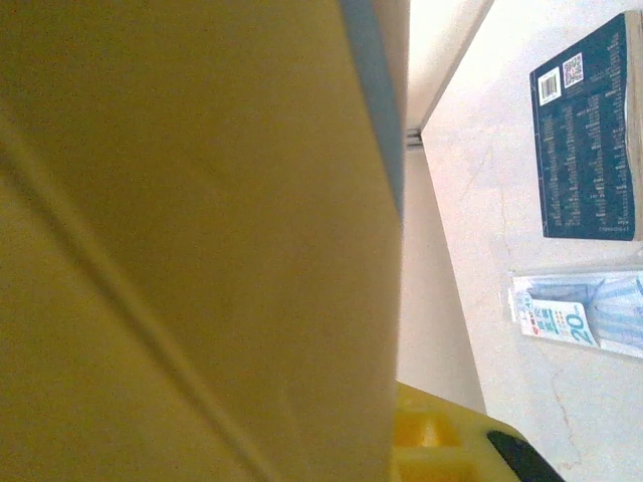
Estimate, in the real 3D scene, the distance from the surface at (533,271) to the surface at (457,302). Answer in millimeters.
247 millimetres
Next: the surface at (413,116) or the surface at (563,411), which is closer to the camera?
the surface at (563,411)
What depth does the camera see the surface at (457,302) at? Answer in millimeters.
710 millimetres
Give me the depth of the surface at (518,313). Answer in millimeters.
511 millimetres
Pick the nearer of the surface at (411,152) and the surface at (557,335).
the surface at (557,335)
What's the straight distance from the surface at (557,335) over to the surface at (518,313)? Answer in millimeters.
71 millimetres
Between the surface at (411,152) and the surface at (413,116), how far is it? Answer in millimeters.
86 millimetres
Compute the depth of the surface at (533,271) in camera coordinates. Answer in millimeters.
475 millimetres
